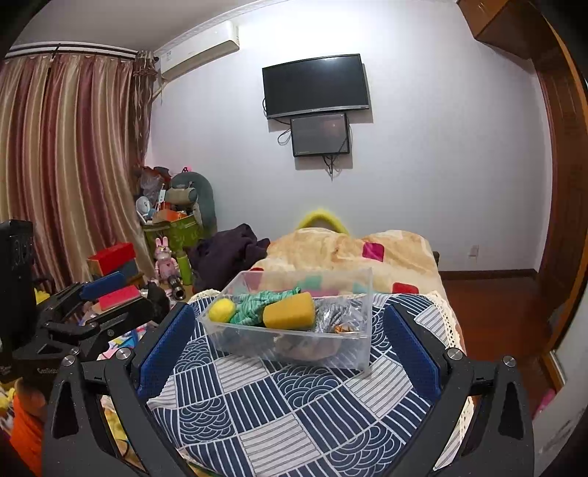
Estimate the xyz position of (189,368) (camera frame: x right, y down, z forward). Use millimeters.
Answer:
(-159, 202, 303)

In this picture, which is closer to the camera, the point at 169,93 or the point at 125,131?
the point at 125,131

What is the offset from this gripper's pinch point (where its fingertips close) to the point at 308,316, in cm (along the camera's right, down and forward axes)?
(2.5, 5.1, 13.2)

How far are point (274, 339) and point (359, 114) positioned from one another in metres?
1.533

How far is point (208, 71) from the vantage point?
1469mm

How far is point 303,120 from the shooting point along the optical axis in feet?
4.504

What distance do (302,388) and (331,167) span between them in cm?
148.1

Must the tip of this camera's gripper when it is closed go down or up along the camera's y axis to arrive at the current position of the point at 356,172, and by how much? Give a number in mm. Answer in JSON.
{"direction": "up", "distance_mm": 533}

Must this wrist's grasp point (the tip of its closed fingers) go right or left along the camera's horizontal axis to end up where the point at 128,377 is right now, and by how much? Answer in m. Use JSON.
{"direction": "left", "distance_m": 0.056}

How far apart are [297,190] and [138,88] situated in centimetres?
188.0

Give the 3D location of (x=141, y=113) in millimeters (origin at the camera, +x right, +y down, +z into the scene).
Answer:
(-1414, -1270, 1591)

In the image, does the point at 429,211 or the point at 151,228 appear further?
the point at 151,228

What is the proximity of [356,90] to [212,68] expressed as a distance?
1242 millimetres

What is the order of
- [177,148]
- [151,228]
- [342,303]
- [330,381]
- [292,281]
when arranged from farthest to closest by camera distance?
[177,148]
[151,228]
[292,281]
[342,303]
[330,381]

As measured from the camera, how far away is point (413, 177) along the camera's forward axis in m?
1.350

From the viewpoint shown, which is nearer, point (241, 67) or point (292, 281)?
point (292, 281)

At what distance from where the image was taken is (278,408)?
0.732 ft

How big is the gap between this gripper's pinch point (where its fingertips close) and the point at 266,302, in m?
0.193

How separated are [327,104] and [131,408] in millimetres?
1619

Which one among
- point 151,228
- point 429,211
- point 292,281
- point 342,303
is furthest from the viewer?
point 151,228

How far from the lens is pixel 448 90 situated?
101.6 centimetres

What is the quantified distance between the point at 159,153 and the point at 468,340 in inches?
114.45

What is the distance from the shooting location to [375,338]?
0.301 metres

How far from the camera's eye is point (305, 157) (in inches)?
60.46

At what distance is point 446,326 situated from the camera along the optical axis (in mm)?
271

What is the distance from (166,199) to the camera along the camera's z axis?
170.7cm

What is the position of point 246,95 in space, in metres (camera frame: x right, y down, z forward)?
(-0.314, -1.153, 1.477)
